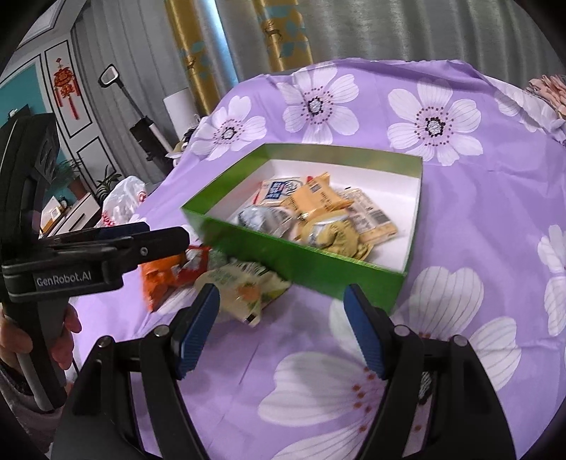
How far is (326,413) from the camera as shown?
0.413ft

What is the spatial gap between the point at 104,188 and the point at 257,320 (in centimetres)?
244.7

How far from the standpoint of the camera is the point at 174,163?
0.682 metres

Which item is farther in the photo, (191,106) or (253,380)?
(191,106)

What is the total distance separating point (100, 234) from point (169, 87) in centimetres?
141.7

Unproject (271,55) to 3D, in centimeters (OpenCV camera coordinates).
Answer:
(-5.7, -82.4, 77.3)

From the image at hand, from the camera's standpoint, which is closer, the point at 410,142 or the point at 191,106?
the point at 410,142

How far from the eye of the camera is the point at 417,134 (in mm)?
389

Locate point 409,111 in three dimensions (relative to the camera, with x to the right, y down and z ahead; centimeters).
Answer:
(28.6, -27.3, 38.2)

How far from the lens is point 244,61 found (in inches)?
32.21

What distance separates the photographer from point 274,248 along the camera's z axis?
0.197 metres

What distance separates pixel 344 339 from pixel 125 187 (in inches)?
35.32

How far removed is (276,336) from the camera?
192mm

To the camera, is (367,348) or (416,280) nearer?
(367,348)

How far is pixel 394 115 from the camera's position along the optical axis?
15.90 inches

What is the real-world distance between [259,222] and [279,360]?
154mm

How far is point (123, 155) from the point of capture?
166.7 cm

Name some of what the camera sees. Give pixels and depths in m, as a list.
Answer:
- orange pack (161, 276): 0.238 m
- vacuum (142, 124): 1.019 m
